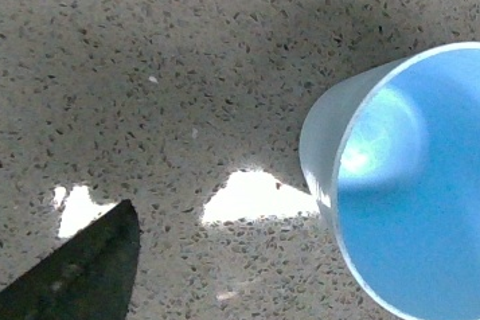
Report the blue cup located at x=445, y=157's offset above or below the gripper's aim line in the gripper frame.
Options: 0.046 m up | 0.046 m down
0.046 m down
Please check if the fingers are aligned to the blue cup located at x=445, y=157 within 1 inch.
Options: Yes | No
No
